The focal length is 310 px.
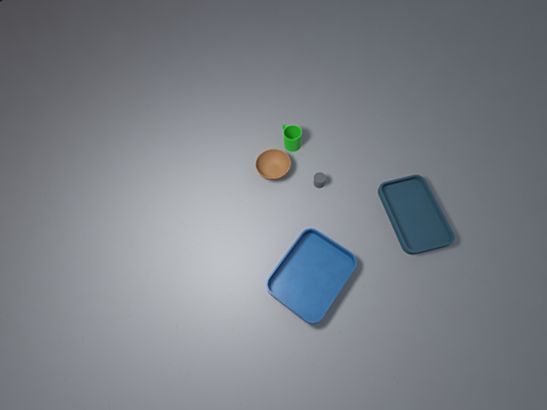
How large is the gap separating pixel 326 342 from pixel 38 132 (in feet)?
4.91

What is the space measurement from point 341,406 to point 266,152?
0.86 metres

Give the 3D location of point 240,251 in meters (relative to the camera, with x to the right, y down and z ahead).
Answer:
(-0.115, 0.162, 1.082)

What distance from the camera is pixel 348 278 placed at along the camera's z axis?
980mm

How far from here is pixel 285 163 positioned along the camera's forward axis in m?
1.21

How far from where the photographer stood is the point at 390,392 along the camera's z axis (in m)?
0.87

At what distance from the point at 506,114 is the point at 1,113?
2238 mm

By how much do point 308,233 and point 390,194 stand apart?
0.34 m

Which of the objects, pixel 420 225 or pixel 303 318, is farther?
pixel 420 225

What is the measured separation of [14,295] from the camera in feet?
3.51

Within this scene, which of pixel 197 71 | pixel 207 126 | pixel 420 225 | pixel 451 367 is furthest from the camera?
pixel 197 71

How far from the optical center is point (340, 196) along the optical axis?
1.15 m

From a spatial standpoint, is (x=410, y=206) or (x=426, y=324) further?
(x=410, y=206)

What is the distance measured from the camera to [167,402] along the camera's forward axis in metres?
0.90

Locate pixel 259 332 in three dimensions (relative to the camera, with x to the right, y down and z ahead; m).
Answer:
(-0.044, 0.396, 0.962)

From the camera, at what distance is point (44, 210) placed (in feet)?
3.98

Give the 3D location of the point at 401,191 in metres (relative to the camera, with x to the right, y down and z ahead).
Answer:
(0.467, -0.048, 1.135)

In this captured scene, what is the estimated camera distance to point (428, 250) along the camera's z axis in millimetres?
1028

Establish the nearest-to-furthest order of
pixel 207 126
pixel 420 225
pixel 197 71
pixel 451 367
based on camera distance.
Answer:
pixel 451 367
pixel 420 225
pixel 207 126
pixel 197 71

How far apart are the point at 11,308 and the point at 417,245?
1.39 meters

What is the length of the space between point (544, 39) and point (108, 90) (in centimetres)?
203.6

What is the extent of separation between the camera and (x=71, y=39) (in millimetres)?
1675
